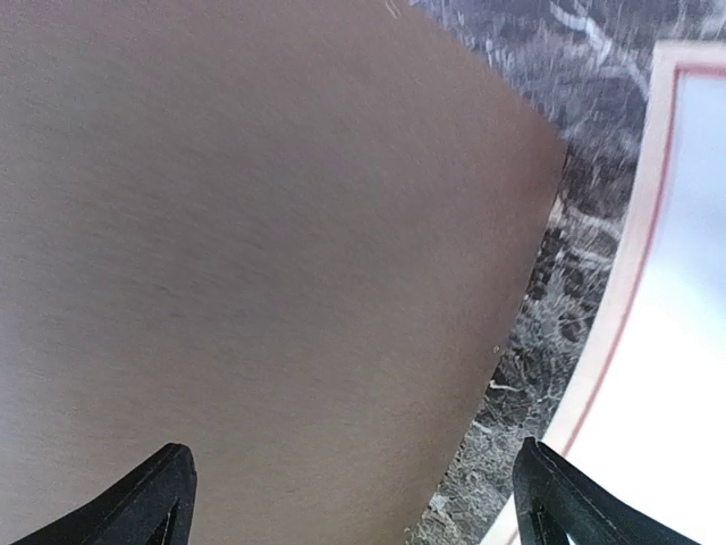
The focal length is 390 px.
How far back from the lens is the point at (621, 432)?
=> 168 mm
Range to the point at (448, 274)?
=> 190 mm
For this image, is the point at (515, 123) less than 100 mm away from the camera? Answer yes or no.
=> no
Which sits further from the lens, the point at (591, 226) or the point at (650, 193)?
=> the point at (591, 226)
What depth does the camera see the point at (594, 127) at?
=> 209 mm
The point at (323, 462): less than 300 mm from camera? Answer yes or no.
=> yes
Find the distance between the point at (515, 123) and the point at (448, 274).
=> 91 mm
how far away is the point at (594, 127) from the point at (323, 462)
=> 259 mm
